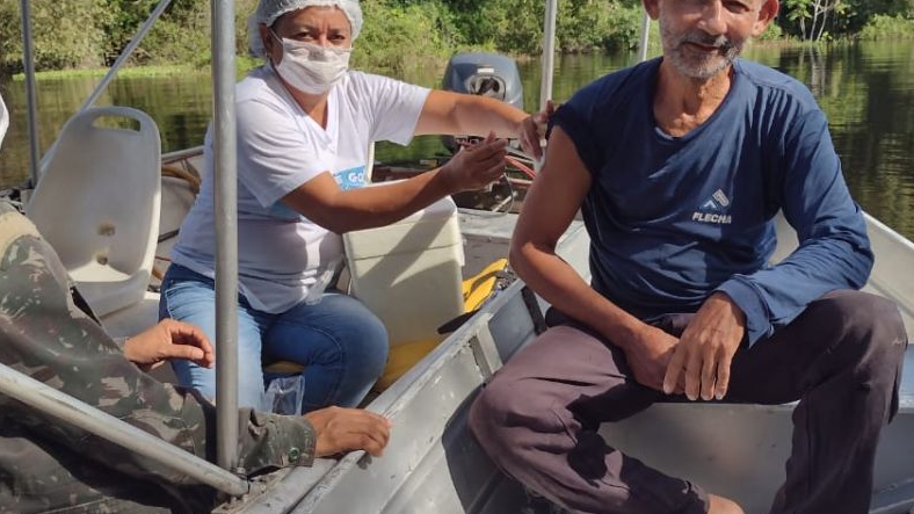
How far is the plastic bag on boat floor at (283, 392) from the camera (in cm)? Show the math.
Edges: (263, 395), (303, 395)
True size ≈ 9.7 cm
Size in pixels = 303 − 263 = 40 px
Focal length ≈ 970 px
Distance = focal length × true size ÷ size in pixels = 970 × 9.7 ÷ 40 = 235.2 cm
